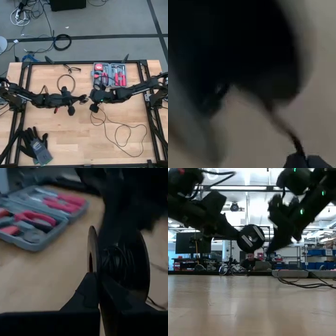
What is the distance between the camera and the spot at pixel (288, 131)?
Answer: The spot at pixel (288, 131) sits about 0.194 meters away.
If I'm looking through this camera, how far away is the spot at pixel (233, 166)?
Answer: Around 0.183 meters.
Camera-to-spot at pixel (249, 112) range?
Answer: Close to 0.201 meters.
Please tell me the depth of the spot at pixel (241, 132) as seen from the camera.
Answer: Estimated at 0.194 meters.
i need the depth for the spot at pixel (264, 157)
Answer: 0.185 meters, roughly.
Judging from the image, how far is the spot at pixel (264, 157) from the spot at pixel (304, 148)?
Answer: Looks like 0.024 meters.
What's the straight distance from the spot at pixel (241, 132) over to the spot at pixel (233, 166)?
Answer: It comes to 0.022 meters.
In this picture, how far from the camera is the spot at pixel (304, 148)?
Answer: Approximately 0.188 meters.
